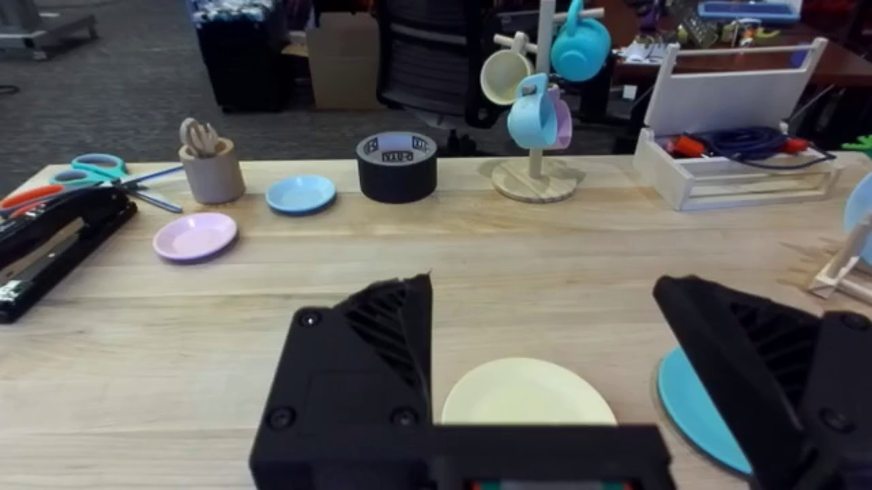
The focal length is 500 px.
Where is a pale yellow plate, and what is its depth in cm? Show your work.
Position in the image: (519, 389)
Edge pixels: (451, 391), (596, 391)
Size in the image = 596 − 451 = 145 px
Actual size ≈ 10.1 cm
Distance = focal length × actual size / size in the image = 500 × 10.1 / 145 = 34.8 cm
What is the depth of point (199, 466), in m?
0.312
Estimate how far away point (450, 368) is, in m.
0.374
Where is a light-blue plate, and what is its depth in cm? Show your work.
Position in the image: (301, 195)
Edge pixels: (266, 193), (335, 193)
Size in the image = 335 − 266 = 69 px
Actual size ≈ 8.0 cm
Distance = focal length × actual size / size in the image = 500 × 8.0 / 69 = 58.0 cm
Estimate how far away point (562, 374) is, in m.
0.360
